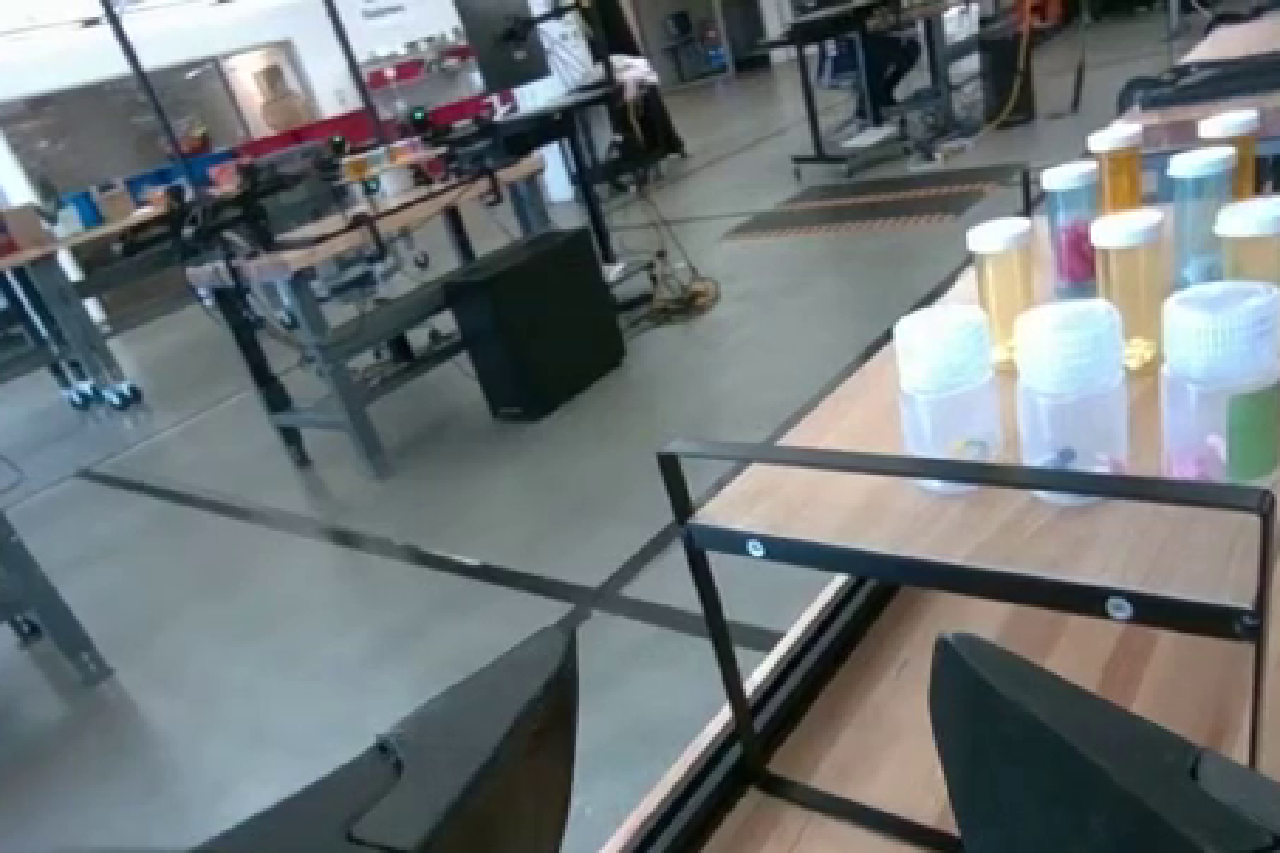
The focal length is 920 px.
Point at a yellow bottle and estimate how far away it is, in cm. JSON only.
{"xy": [1114, 142], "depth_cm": 47.7}
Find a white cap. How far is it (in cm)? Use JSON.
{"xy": [1069, 329], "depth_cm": 28.3}
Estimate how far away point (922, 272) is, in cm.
349.5
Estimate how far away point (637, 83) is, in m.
4.430
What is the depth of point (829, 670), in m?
0.473
